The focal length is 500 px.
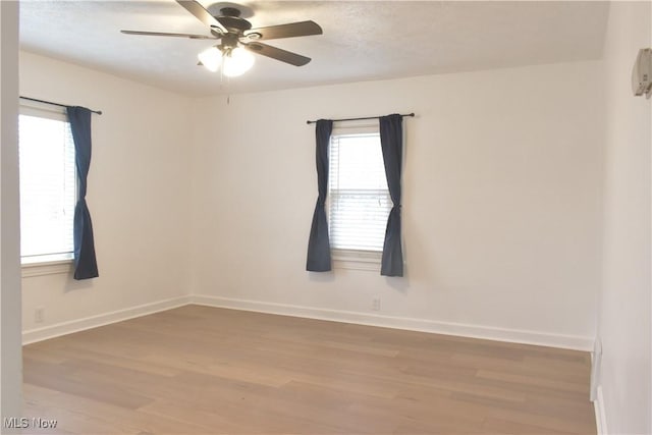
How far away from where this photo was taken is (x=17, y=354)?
41.1 inches

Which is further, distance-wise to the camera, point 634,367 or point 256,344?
point 256,344

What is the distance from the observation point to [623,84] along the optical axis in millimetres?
2234

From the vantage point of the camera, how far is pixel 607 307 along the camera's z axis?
2846 mm

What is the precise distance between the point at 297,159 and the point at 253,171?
0.60m

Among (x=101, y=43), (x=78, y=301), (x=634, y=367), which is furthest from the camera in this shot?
(x=78, y=301)

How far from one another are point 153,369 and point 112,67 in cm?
287

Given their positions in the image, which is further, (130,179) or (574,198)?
(130,179)

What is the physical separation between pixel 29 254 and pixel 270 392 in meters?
2.64

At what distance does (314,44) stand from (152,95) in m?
2.42

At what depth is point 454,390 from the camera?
10.9 ft

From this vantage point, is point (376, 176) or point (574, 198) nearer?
point (574, 198)

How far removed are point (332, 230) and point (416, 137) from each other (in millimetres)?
1323

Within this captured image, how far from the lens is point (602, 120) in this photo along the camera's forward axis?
4.19m

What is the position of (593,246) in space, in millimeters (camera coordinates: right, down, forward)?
(2290, 244, 4285)

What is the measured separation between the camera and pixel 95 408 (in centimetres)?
297

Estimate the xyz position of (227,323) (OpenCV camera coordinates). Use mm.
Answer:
(-1013, 1092, 5156)

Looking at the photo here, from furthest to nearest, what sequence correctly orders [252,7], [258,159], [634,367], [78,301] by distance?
[258,159], [78,301], [252,7], [634,367]

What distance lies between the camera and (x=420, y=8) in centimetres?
321

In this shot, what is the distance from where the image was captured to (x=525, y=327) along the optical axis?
4.53 meters

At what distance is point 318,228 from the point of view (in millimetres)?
5316

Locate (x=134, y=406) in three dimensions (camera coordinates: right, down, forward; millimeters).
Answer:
(-1143, 1134, 2994)

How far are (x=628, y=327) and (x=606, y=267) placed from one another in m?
1.50
